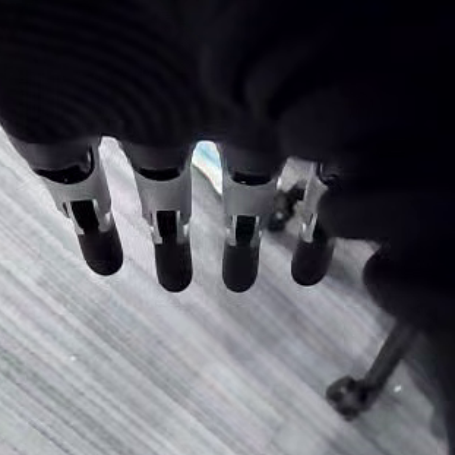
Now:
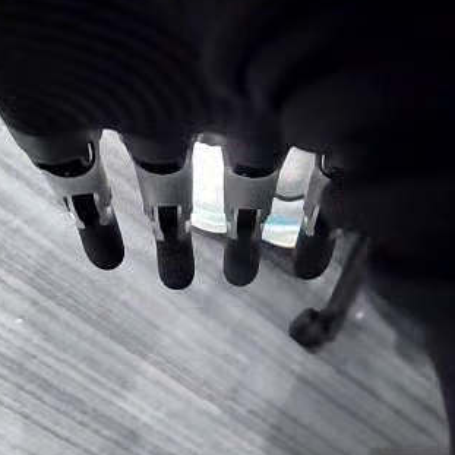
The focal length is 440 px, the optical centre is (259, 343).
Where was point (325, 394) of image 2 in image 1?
out of view
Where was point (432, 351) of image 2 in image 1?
on the gripper
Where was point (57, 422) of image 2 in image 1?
out of view
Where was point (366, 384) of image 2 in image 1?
out of view
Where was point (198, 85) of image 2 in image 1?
on the gripper
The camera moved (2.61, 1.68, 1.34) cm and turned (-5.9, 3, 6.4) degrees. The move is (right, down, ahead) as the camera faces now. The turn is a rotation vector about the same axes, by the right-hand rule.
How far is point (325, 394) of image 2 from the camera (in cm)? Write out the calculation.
Same point in image 1: out of view, so can't triangulate
Depth ≈ 72.0 cm
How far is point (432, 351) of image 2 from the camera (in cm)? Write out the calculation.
Same point in image 1: it moves with the camera, so can't triangulate
Depth ≈ 6.3 cm
